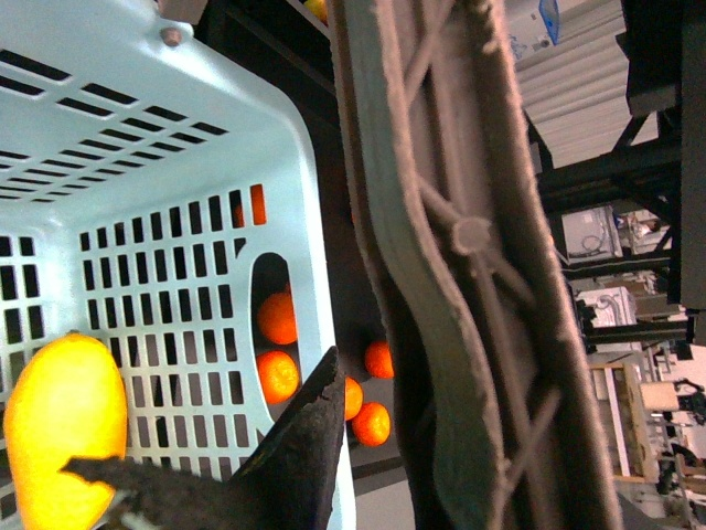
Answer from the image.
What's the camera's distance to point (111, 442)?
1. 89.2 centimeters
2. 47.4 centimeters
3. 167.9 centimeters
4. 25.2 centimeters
4
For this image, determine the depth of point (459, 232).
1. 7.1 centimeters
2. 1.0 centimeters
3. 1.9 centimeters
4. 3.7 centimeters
1
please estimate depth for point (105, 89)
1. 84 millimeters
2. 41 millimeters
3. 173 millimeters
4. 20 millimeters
3
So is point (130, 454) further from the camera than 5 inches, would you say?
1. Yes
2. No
1
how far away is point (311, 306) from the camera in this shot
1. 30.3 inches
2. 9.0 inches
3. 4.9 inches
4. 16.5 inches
2
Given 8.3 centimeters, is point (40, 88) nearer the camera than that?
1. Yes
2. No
2
